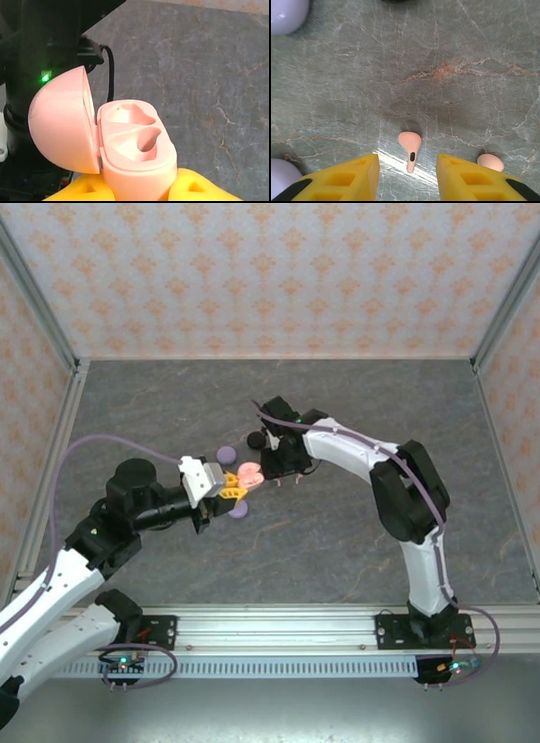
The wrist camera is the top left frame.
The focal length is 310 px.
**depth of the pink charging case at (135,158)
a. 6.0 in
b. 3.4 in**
b

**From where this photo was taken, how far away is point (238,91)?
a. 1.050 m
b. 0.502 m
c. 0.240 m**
b

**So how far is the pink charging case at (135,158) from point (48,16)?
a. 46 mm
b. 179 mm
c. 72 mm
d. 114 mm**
d

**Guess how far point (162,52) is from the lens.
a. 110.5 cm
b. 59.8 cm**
b

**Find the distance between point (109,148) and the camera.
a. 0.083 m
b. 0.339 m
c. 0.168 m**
a

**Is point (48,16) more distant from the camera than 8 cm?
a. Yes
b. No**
a

